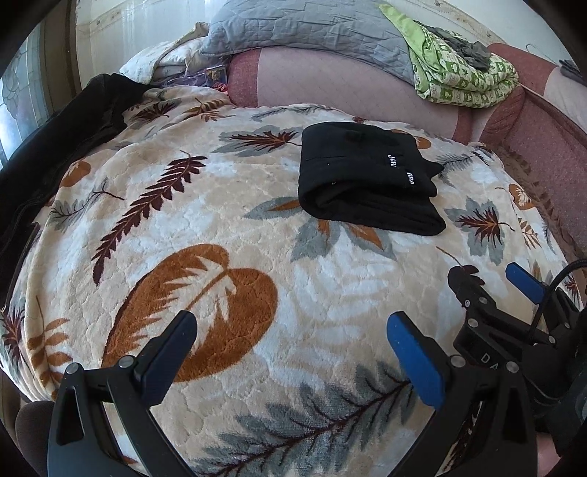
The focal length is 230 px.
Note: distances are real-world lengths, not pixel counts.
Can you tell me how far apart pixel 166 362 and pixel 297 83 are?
62.3cm

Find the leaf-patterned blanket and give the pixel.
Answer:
[239,220]

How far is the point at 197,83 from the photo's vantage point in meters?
0.470

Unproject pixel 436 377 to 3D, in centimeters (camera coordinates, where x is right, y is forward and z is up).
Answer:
(5.1, 5.8, -4.7)

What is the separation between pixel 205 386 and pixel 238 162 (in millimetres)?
262

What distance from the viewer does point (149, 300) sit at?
14.8 centimetres

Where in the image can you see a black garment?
(48, 139)

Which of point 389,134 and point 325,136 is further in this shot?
point 389,134

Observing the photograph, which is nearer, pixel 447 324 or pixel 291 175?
pixel 447 324

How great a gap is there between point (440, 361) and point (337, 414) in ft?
0.277

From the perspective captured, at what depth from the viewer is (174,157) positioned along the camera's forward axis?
288 millimetres

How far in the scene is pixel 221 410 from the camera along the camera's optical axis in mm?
108

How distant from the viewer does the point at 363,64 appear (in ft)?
1.433

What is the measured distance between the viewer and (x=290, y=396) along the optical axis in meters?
0.118

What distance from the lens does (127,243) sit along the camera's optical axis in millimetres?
182

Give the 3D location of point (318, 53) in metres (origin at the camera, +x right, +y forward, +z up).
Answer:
(0.070, 0.432, 0.512)

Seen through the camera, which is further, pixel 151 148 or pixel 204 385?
pixel 151 148

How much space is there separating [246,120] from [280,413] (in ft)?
1.549

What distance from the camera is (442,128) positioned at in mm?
509
